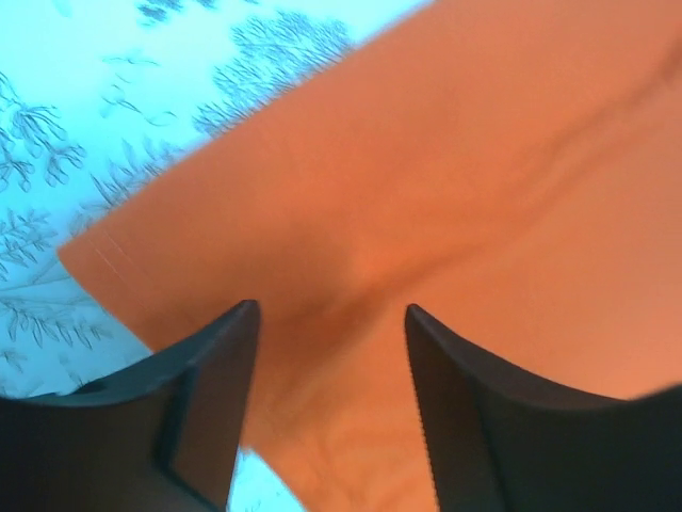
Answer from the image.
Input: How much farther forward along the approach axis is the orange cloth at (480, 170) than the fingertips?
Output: 76 millimeters
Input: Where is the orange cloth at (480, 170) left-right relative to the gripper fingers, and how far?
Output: 70 millimeters right
